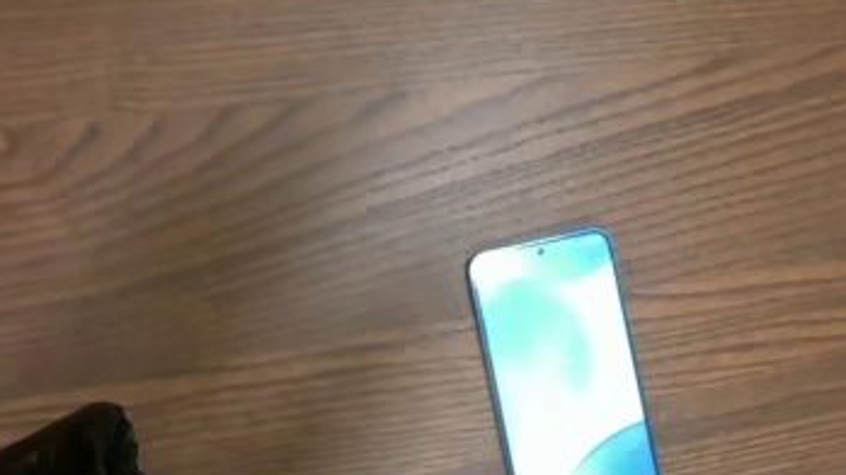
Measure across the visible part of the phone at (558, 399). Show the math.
True size ≈ 7.3 cm
Edges: (497, 412), (637, 383)
Apparent size = √((637 − 497)² + (412 − 383)²) = 143 px
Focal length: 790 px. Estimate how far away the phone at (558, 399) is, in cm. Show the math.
Depth = focal length × true size ÷ apparent size = 790 × 7.3 ÷ 143 = 40.3 cm
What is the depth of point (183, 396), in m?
0.368
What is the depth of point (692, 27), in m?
0.441
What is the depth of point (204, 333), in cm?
37.2
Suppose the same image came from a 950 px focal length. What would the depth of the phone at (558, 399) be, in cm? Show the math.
Depth = focal length × true size ÷ apparent size = 950 × 7.3 ÷ 143 = 48.5 cm
